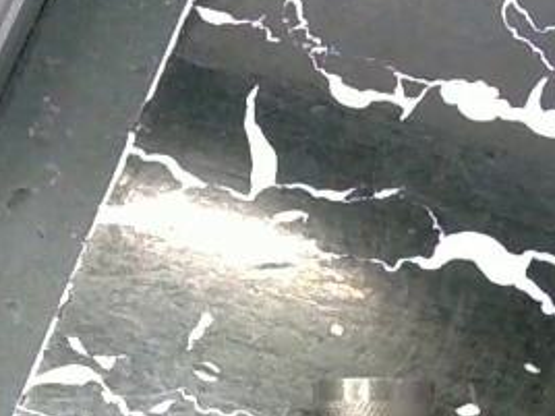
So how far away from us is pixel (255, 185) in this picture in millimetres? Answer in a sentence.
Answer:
In this image, the depth of pixel (255, 185) is roughly 168 mm.
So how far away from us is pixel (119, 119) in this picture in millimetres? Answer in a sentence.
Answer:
In this image, the depth of pixel (119, 119) is roughly 181 mm.
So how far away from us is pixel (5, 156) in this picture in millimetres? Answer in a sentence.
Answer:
In this image, the depth of pixel (5, 156) is roughly 182 mm.
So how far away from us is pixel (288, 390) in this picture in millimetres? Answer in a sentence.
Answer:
In this image, the depth of pixel (288, 390) is roughly 154 mm.
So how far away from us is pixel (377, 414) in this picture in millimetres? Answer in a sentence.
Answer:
In this image, the depth of pixel (377, 414) is roughly 131 mm.
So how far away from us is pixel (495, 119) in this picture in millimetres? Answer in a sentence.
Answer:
In this image, the depth of pixel (495, 119) is roughly 169 mm.
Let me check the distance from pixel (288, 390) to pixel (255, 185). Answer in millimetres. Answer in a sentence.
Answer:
The real-world distance between pixel (288, 390) and pixel (255, 185) is approximately 42 mm.
